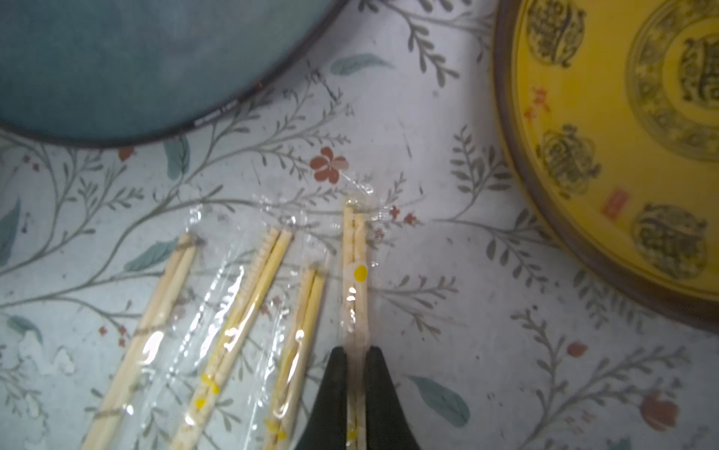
Along the gripper's own axes, the packaging near <351, 199> is offset from the fingertips by 3 mm to the left, 50 mm up and 31 mm forward.
